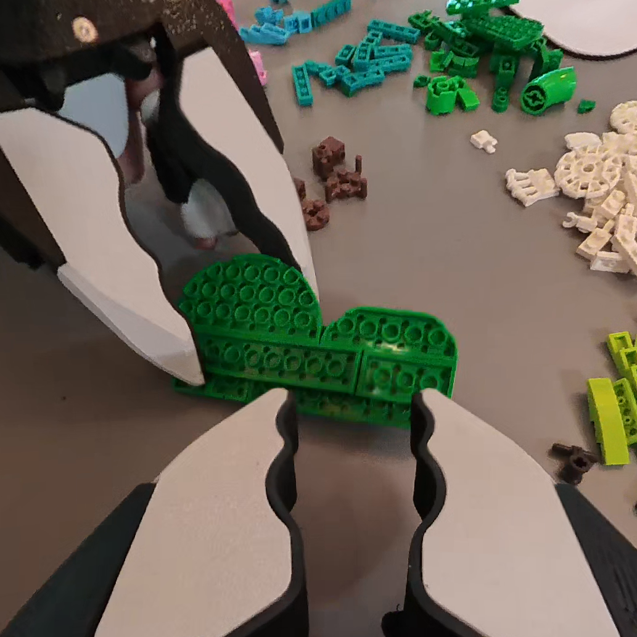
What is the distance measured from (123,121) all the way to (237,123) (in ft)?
0.159

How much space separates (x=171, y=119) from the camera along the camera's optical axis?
0.188m

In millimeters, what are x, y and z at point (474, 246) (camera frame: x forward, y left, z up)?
(233, -71, 29)

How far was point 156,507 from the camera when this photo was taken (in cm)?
8.5

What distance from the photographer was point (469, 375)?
19.0 centimetres

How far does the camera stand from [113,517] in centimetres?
8.3

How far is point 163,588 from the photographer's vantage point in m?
0.068

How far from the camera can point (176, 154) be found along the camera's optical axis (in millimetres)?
206

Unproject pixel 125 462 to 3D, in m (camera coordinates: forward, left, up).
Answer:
(0.178, 0.070, -0.054)

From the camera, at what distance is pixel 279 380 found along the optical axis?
177 millimetres

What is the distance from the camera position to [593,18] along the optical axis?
0.341 m

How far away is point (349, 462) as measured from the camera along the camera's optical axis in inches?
6.71

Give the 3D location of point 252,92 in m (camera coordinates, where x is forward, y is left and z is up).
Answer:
(0.198, 0.022, 0.074)

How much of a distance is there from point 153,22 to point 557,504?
182 millimetres
